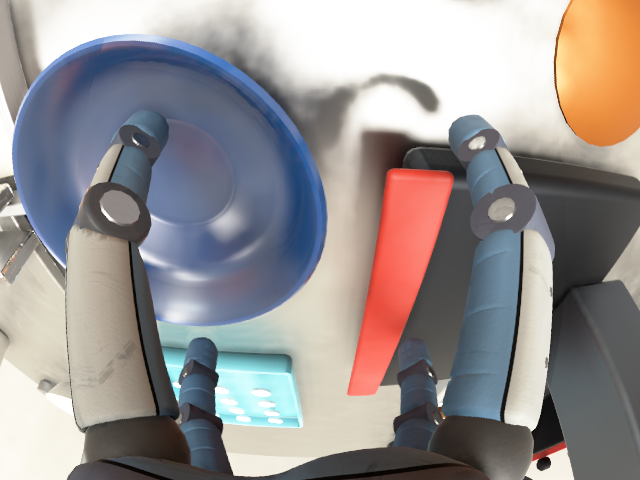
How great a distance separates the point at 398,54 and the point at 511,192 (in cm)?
8.3

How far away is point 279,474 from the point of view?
32 millimetres

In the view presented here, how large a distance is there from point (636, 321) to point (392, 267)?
0.20 metres

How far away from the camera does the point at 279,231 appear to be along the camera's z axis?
6.01 inches

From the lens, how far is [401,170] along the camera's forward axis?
114 mm

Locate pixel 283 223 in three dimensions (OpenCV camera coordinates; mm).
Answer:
(-17, -8, 149)

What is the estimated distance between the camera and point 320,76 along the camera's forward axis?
119 millimetres

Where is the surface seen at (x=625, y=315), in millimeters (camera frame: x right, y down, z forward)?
(222, 55, 146)

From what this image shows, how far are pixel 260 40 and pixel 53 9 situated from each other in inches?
4.32

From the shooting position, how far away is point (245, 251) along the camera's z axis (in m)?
0.17

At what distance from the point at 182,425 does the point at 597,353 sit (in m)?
0.24

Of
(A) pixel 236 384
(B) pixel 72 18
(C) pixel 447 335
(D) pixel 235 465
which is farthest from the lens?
(D) pixel 235 465

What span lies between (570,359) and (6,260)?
15.42 inches

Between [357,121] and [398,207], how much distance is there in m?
0.04

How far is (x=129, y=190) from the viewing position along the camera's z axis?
0.216 ft

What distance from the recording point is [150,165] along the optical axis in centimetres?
8.3

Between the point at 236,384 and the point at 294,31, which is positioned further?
the point at 236,384

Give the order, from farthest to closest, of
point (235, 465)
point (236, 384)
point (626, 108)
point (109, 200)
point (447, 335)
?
1. point (235, 465)
2. point (236, 384)
3. point (447, 335)
4. point (626, 108)
5. point (109, 200)

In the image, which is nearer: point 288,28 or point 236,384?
point 288,28

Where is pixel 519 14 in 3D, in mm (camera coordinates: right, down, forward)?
(88, -99, 93)

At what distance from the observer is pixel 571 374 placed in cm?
15.8

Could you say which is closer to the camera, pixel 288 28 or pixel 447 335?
pixel 288 28

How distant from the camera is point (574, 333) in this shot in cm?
16.2
